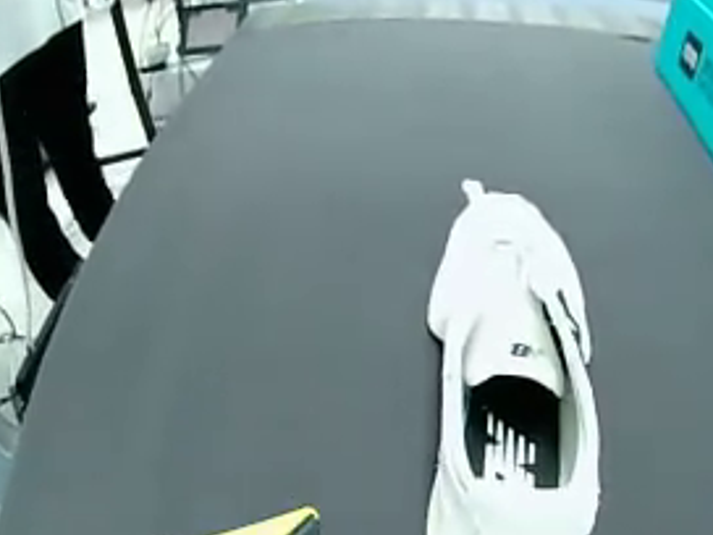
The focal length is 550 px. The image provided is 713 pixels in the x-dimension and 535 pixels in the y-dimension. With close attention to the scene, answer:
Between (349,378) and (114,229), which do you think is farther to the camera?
(114,229)

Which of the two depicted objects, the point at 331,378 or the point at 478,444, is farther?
the point at 331,378

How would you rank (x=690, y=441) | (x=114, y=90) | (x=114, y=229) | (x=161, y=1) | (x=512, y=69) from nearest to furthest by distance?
(x=690, y=441) < (x=114, y=229) < (x=512, y=69) < (x=114, y=90) < (x=161, y=1)

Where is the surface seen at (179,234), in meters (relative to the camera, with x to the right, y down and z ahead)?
(-0.173, -0.033, 0.515)

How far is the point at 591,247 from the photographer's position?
445mm

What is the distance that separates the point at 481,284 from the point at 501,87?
0.405 meters

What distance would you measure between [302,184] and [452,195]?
0.147 metres

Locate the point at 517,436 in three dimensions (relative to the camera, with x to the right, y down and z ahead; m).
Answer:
(0.089, 0.097, 0.293)

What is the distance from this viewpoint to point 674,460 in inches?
11.93

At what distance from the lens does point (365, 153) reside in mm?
567

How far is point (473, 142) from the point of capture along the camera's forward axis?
1.853ft

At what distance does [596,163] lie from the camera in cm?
52.8

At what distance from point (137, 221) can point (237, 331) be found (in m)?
0.202

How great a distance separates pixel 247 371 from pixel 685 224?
41.1 cm

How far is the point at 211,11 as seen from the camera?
1799 mm

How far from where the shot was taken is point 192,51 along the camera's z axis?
6.092 ft

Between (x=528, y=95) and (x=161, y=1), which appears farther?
(x=161, y=1)

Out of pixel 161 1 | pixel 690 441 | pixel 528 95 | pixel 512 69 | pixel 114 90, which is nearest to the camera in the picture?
pixel 690 441

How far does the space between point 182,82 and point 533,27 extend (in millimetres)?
1467

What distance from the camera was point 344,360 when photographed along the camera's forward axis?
0.395 m

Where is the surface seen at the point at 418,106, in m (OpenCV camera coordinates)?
(0.065, -0.188, 0.626)

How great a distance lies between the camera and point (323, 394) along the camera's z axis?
37.7 centimetres

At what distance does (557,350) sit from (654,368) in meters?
0.125
